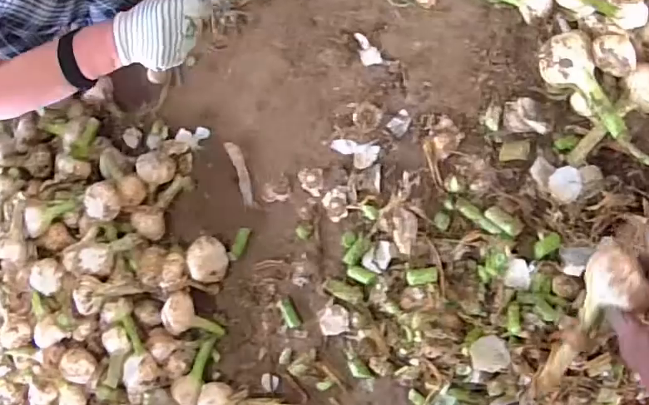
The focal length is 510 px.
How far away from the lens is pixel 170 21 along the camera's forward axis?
55.3cm

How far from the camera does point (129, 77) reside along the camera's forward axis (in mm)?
782

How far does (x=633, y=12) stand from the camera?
15.91 inches

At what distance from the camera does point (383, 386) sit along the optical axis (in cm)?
55.6

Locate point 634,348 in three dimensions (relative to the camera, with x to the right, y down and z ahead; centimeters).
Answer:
(19.5, 8.8, 27.0)

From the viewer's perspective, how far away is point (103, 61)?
0.568 metres

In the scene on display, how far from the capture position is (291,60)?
62.3cm

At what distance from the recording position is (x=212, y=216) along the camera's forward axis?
675mm

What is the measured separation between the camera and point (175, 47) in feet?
1.837

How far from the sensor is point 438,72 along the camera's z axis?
1.784 feet
